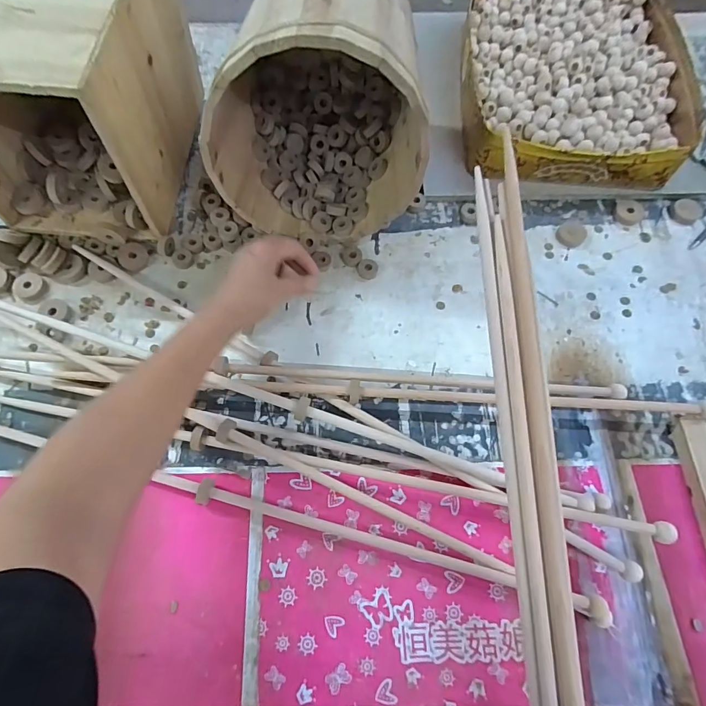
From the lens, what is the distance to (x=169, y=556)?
37.5 centimetres

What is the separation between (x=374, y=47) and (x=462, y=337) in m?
0.30

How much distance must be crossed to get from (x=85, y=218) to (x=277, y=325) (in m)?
0.28

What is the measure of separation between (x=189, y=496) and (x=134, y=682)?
16.0 centimetres

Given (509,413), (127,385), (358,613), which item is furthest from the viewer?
(358,613)

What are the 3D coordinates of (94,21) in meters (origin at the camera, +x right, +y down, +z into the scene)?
(-0.231, -0.294, 0.363)

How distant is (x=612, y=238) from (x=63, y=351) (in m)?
0.68

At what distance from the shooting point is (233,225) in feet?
1.71

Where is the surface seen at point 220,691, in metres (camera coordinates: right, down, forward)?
(-0.117, 0.299, 0.338)

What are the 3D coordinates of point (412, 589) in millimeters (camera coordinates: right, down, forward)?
(55, 227, 385)

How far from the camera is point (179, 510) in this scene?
38.8cm

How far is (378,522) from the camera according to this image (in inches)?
16.09

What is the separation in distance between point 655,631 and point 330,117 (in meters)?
0.67

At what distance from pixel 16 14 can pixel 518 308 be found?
0.51 meters

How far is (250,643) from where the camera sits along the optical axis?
1.167 ft

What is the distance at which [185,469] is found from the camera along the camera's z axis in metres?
0.41

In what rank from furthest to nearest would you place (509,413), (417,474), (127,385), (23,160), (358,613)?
(23,160) > (417,474) > (358,613) > (509,413) > (127,385)

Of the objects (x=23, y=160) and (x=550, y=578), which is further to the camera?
(x=23, y=160)

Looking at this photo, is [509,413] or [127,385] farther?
[509,413]

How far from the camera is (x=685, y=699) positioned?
1.198ft

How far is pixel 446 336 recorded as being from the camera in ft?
1.64

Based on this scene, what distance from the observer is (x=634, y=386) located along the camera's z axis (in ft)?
1.59

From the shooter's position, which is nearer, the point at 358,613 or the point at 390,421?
the point at 358,613
